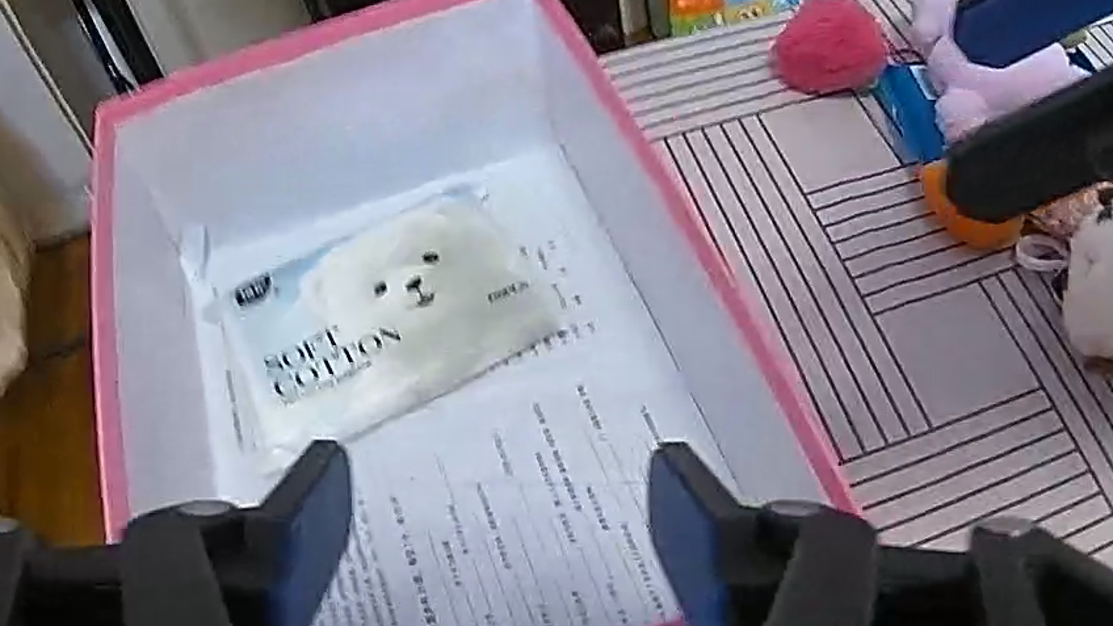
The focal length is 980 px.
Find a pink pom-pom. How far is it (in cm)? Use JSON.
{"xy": [827, 45], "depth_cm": 46.9}
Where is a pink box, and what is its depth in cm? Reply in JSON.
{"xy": [609, 112], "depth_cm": 36.2}
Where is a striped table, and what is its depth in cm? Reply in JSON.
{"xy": [1076, 478], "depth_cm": 33.0}
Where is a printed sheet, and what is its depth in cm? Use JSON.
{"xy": [525, 530], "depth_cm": 36.0}
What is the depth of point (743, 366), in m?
0.297
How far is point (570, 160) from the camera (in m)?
0.479
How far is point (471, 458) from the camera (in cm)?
38.5
